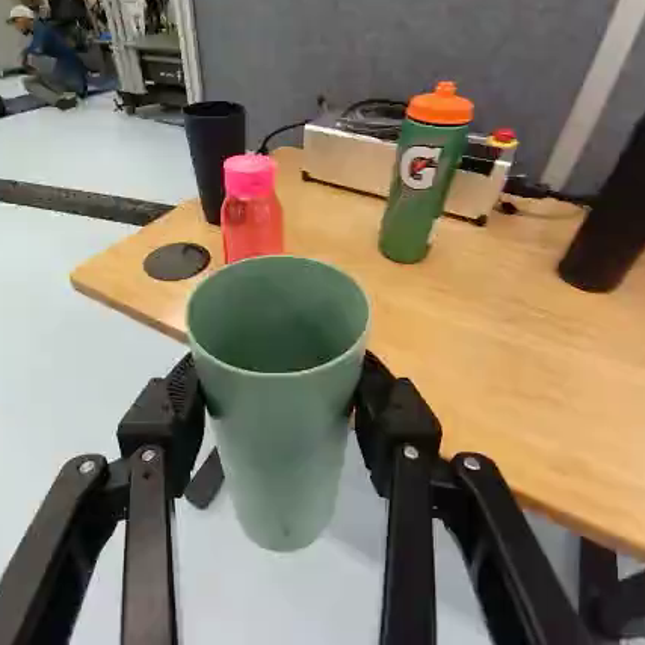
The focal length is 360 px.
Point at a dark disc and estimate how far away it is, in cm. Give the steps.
Pixel: (177, 262)
Opposite edges: (144, 268), (208, 255)
Apparent size = sqrt((208 - 144)^2 + (268 - 255)^2) = 65 px
True size ≈ 8.7 cm
Depth = focal length * true size / apparent size = 360 * 8.7 / 65 = 48.2 cm
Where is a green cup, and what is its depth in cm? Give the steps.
Pixel: (281, 449)
Opposite edges: (202, 387), (348, 415)
Apparent size = sqrt((348 - 202)^2 + (415 - 387)^2) = 149 px
True size ≈ 6.2 cm
Depth = focal length * true size / apparent size = 360 * 6.2 / 149 = 15.0 cm
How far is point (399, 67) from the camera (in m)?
0.694
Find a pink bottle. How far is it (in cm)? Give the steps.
Pixel: (253, 215)
Opposite edges: (220, 209), (279, 205)
Apparent size = sqrt((279 - 220)^2 + (209 - 205)^2) = 59 px
True size ≈ 5.9 cm
Depth = focal length * true size / apparent size = 360 * 5.9 / 59 = 36.0 cm
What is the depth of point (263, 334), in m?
0.202
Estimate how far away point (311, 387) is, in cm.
12.9
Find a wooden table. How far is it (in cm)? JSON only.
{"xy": [509, 419], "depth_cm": 32.2}
